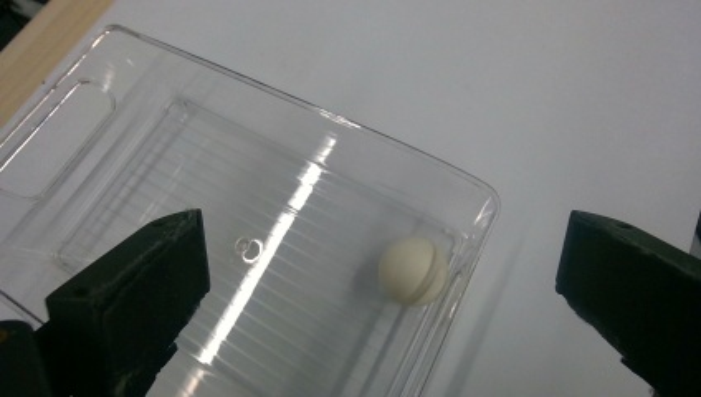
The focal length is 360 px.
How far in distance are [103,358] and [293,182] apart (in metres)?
0.213

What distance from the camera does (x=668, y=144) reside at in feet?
0.824

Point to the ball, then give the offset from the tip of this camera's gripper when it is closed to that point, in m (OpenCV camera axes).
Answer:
[414, 270], offset (0.025, 0.031, 0.081)

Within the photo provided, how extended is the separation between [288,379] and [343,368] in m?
0.035

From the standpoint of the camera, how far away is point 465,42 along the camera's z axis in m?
0.293

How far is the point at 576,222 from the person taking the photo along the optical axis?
0.273ft

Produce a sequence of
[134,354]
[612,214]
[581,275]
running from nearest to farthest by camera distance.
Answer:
[134,354]
[581,275]
[612,214]

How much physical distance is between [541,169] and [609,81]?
9.3 cm

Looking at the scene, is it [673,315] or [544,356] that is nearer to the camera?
[673,315]

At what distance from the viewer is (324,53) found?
0.302 metres

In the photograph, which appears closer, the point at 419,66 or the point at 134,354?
the point at 134,354

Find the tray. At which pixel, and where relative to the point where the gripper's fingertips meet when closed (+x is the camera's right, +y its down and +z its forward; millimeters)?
(248, 205), offset (-84, -2, 148)

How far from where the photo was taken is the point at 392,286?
0.656 ft

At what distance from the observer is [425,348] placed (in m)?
0.223

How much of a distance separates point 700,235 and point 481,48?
0.658 feet

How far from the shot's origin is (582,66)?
0.906 ft

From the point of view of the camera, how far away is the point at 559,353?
0.216 m

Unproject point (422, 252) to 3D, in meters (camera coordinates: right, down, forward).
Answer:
(0.039, 0.029, 0.197)

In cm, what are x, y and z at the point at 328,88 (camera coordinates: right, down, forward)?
(-1.8, -8.9, 29.1)
